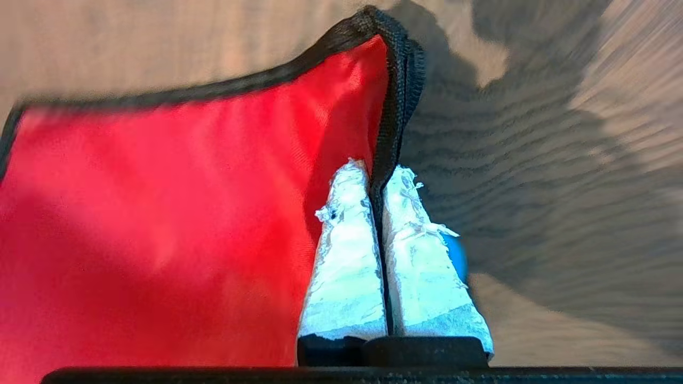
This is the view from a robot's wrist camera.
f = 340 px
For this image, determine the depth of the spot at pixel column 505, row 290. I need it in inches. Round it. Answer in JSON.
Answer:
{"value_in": 9}
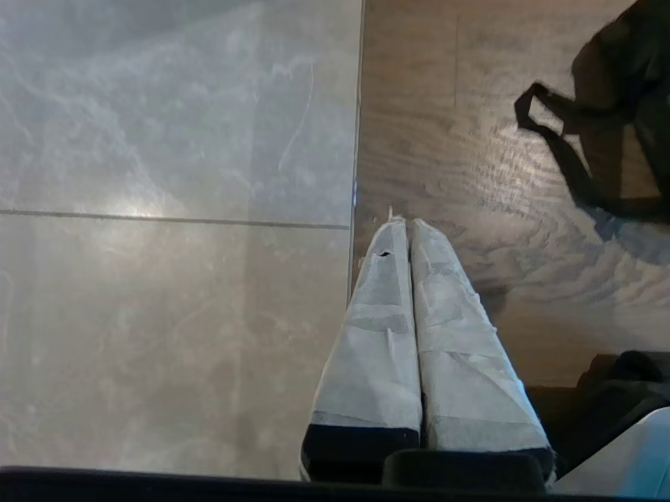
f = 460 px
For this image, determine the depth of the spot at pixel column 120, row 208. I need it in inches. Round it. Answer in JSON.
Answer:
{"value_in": 24}
